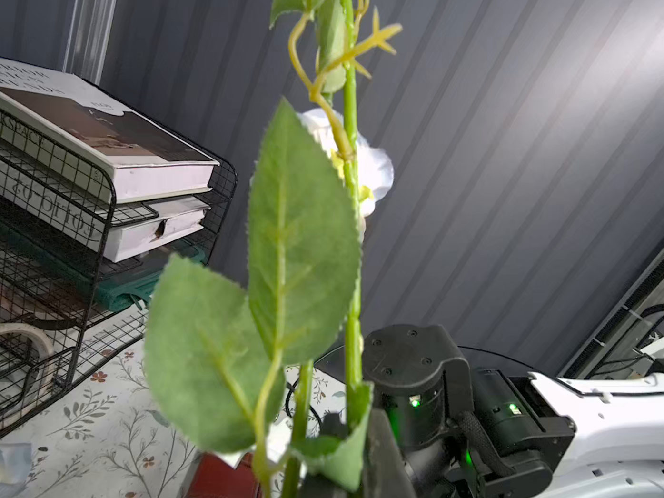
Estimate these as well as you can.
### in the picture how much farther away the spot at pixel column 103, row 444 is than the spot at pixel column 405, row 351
Approximately 15.3 cm

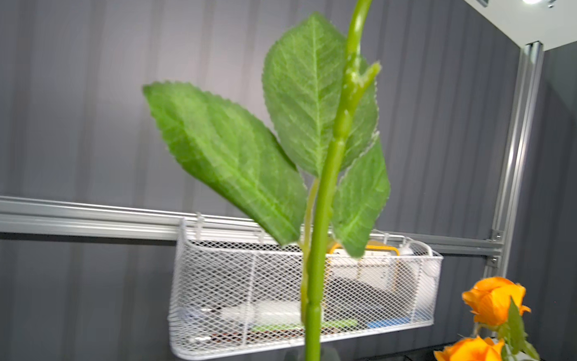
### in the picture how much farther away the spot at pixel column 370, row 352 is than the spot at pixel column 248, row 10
Approximately 12.2 cm

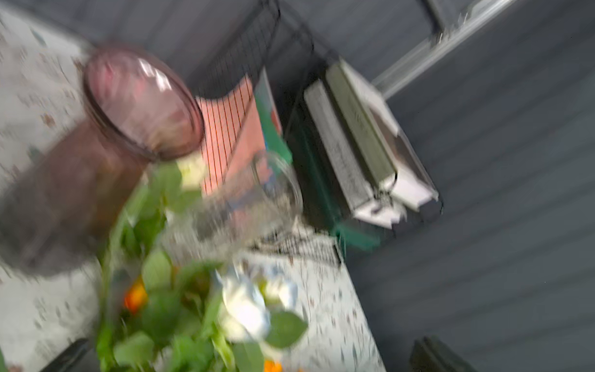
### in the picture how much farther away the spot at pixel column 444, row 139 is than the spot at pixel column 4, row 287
Approximately 50.4 cm

